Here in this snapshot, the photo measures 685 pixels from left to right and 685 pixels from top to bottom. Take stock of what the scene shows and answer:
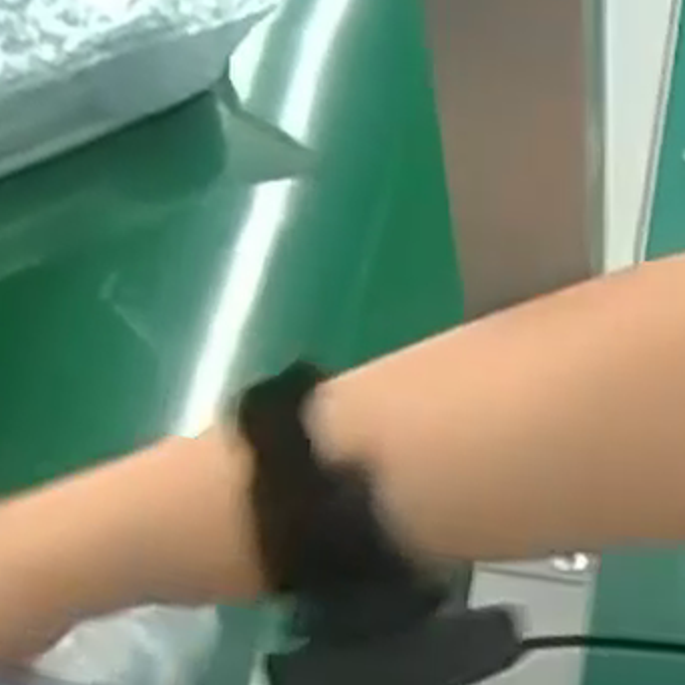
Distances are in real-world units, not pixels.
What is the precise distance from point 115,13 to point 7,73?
0.050 metres

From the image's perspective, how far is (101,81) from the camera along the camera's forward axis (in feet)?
2.037

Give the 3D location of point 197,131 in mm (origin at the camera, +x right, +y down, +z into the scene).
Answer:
(-66, -97, 675)

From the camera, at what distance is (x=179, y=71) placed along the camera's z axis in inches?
24.78

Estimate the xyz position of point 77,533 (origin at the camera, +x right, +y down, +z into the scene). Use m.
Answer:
(-0.067, 0.048, 0.386)

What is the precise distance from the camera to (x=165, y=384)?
2.395 feet

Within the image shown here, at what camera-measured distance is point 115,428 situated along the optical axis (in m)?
0.725

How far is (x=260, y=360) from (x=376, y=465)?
0.262 meters

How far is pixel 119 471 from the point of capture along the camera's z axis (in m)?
0.390

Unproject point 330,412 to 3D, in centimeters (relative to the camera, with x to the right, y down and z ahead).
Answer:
(-0.3, 1.8, 38.1)

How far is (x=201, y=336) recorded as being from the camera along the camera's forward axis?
0.726 meters

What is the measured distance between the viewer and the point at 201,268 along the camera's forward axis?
27.96 inches

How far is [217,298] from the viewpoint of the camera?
2.364ft

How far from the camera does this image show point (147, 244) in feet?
2.287
